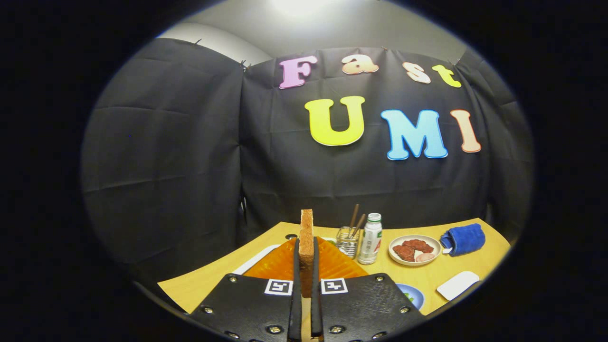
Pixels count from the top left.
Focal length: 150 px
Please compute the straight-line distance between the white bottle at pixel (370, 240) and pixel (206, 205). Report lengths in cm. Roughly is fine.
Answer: 73 cm
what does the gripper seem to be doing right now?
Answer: holding a thin brownish slab upright
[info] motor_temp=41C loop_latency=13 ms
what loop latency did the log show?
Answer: 13 ms
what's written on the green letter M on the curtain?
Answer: the m is blue, and nothing's visibly written on it
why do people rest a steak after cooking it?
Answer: so it keeps more of its juices
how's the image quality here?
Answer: it's a fisheye view with black edges, fairly well lit but a bit soft.
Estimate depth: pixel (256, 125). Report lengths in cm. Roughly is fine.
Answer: 81 cm
